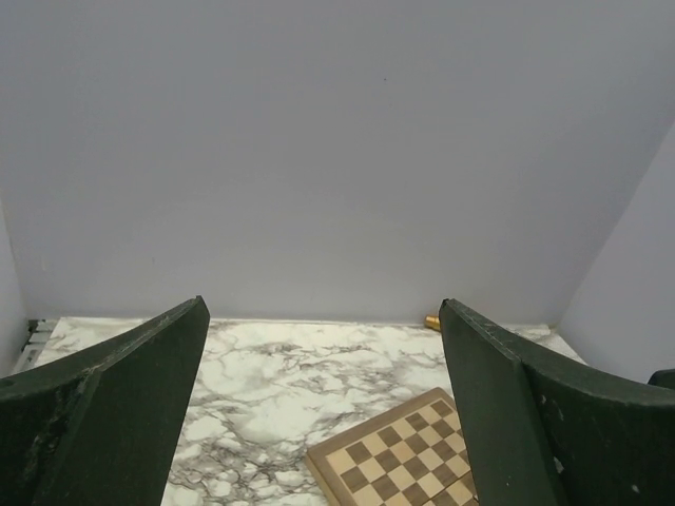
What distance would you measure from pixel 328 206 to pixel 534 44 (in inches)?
17.44

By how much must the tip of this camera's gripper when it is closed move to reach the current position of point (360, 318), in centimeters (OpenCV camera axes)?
(5.0, 11.7, 77.3)

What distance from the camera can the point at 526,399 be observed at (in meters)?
0.082

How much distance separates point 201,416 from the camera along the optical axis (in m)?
0.626

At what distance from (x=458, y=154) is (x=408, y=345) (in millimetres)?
401

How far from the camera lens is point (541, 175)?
830 millimetres

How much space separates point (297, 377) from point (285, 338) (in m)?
0.104

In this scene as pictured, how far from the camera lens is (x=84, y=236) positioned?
2.264 feet

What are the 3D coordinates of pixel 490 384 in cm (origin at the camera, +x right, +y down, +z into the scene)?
(3.7, 3.1, 10.0)

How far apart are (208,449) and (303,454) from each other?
5.36 inches

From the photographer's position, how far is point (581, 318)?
40.06 inches

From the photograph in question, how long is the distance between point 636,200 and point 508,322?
39.3 centimetres

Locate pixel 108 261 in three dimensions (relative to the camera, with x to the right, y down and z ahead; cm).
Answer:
(-40.9, 0.7, 72.2)

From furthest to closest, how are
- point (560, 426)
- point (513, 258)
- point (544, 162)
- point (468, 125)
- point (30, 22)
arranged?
1. point (513, 258)
2. point (544, 162)
3. point (468, 125)
4. point (30, 22)
5. point (560, 426)

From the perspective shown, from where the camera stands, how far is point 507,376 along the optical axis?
90 mm

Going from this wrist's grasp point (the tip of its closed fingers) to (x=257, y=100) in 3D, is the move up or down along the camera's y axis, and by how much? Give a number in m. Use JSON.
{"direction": "up", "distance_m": 0.263}

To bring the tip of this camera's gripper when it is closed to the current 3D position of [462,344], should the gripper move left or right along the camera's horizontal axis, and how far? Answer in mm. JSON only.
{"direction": "right", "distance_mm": 43}

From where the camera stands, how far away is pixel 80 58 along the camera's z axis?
561mm

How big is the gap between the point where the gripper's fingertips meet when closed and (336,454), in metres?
0.513

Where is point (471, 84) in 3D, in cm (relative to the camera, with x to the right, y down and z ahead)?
(22.5, -29.6, 70.1)

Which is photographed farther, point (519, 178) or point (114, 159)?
point (519, 178)

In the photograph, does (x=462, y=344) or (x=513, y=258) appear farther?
(x=513, y=258)

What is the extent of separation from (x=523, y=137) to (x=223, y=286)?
640 millimetres

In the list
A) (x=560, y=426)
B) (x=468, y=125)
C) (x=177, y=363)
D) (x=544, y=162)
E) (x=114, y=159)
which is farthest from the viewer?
(x=544, y=162)

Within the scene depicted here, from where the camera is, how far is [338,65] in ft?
2.097

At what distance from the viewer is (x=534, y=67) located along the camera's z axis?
709mm

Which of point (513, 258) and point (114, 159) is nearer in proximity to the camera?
point (114, 159)
